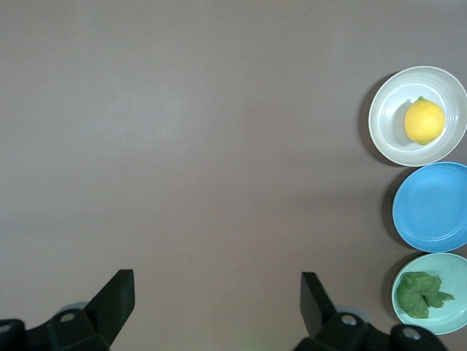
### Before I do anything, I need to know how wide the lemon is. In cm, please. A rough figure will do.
~7 centimeters

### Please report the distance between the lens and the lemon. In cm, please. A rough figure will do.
~53 centimeters

